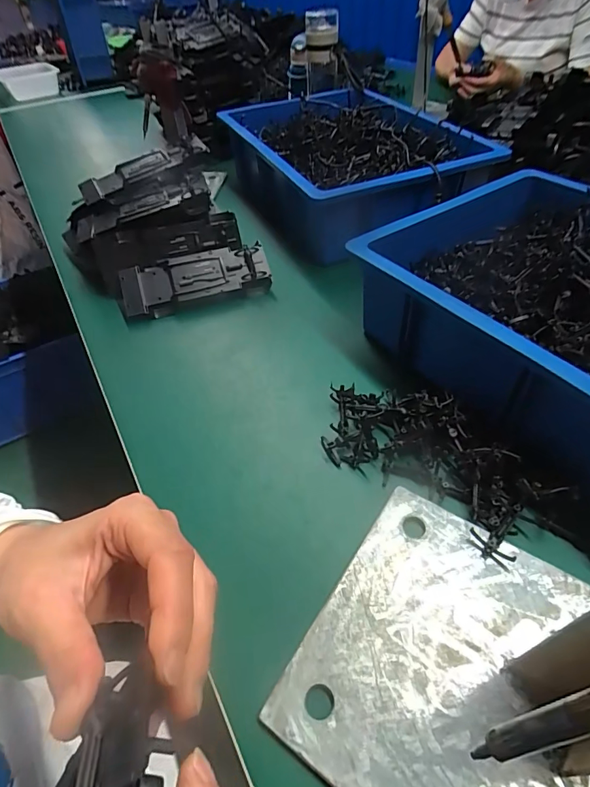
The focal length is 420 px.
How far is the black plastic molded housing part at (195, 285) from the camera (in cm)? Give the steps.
Edges: (120, 302), (269, 266)
Real size: about 20.7 cm
Size in the image = sqrt((269 - 120)^2 + (302 - 266)^2) = 153 px
Depth = focal length * real size / size in the image = 420 * 20.7 / 153 = 56.8 cm
